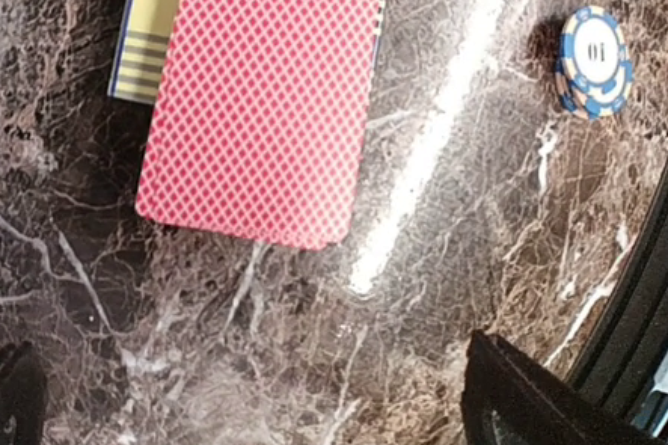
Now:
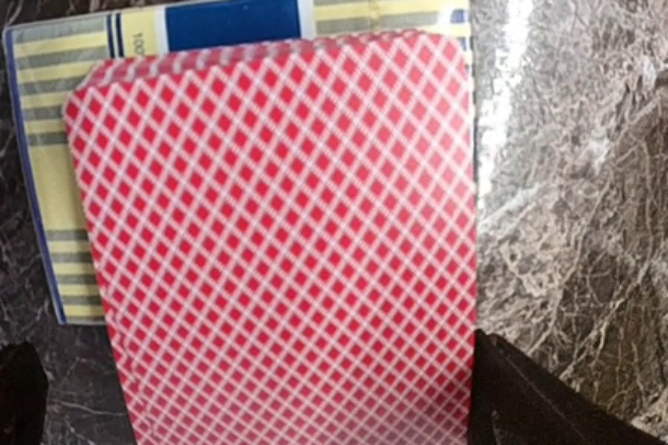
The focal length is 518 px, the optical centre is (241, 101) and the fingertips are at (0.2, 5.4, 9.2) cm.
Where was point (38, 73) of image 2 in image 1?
out of view
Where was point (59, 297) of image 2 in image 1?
[115, 77]
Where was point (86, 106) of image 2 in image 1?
out of view
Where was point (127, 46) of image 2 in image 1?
out of view
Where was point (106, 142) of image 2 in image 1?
out of view
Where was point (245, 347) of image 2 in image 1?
[235, 123]
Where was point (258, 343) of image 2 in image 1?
[242, 122]
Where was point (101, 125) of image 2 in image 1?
out of view
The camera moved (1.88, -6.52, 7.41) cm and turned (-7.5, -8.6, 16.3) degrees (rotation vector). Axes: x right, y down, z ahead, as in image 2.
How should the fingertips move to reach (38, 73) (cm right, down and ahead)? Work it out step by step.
In image 1: out of view, so can't triangulate
Depth by eye: about 9.5 cm
Right of the camera: about -3.9 cm
Down from the camera: about -0.5 cm
From the fingertips = (right, down, depth) - fingertips = (-3.9, -0.5, 9.5) - (0.2, 5.4, 9.2) = (-4.1, -5.9, 0.3) cm
Between the fingers? no
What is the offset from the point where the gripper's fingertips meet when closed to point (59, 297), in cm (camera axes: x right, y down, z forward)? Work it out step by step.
In image 1: (115, 77)
Lens distortion: too large to triangulate
Depth by eye: about 10.3 cm
Right of the camera: about -4.0 cm
Down from the camera: about 4.3 cm
From the fingertips = (right, down, depth) - fingertips = (-4.0, 4.3, 10.3) - (0.2, 5.4, 9.2) = (-4.2, -1.1, 1.1) cm
Between the fingers? maybe
